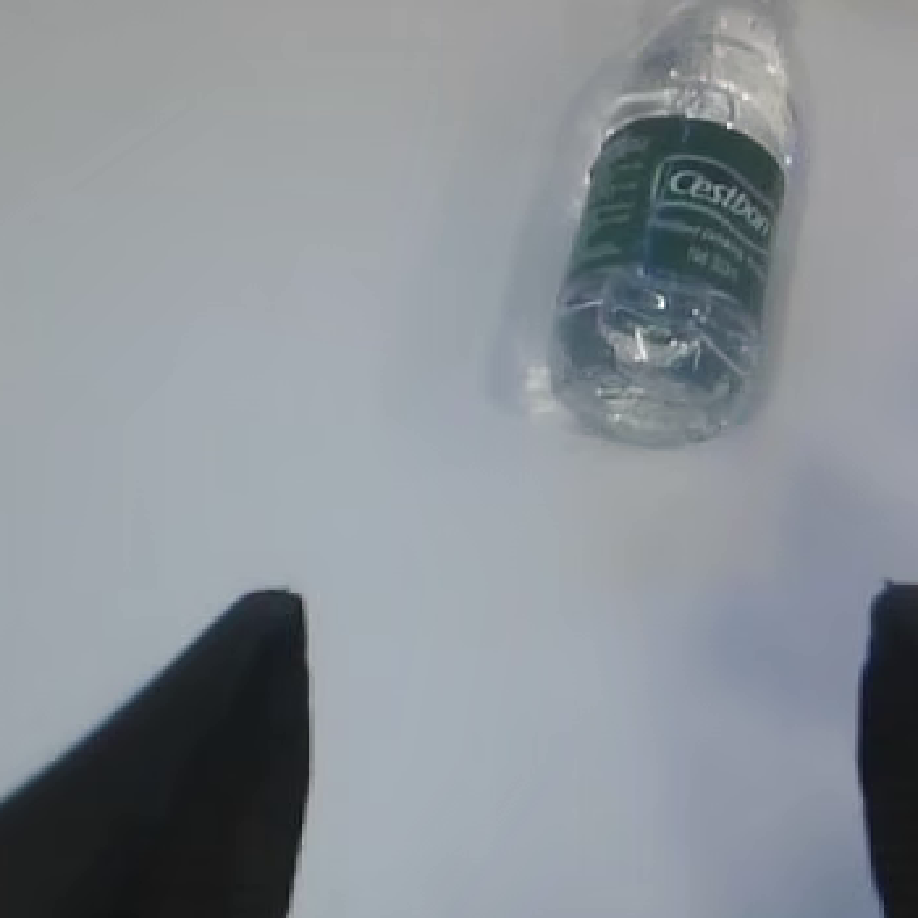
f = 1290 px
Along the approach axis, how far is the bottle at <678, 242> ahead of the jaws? approximately 24.9 cm
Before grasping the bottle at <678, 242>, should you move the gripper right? yes
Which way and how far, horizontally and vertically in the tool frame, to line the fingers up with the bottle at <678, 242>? 3.0 cm right; 3.2 cm down
